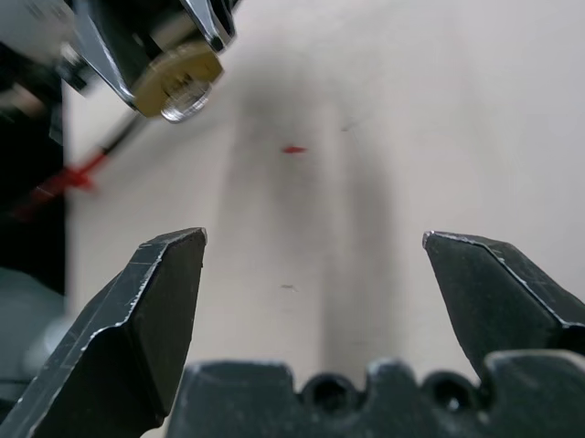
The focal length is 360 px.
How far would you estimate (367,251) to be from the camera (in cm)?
16.7

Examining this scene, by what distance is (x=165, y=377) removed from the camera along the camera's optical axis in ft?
0.221

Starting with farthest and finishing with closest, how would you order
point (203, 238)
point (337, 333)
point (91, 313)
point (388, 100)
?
1. point (388, 100)
2. point (337, 333)
3. point (203, 238)
4. point (91, 313)

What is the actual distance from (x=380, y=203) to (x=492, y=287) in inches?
4.17

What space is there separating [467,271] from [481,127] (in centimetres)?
12.0

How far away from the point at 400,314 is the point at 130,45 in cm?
14.8

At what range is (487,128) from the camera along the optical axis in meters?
0.172

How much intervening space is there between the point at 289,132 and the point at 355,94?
1.83 inches

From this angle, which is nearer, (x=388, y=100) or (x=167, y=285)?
(x=167, y=285)

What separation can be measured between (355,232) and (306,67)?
13.6cm

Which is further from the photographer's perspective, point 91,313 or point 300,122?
point 300,122

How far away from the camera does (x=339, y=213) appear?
0.183m

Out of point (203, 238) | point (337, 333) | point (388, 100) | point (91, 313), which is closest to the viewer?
point (91, 313)

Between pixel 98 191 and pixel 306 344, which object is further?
pixel 98 191

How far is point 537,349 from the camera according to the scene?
0.062m

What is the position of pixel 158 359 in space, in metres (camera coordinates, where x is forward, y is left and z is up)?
(0.065, 0.024, -0.026)

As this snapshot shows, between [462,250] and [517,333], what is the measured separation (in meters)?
0.022

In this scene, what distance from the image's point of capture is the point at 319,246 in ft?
0.582

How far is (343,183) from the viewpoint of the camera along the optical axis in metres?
0.191

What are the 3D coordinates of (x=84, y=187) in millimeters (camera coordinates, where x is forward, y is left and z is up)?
(277, 160, 23)

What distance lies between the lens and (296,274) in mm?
175

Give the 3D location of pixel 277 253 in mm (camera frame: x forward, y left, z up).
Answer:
(185, 6, -18)

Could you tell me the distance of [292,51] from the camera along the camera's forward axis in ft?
0.855
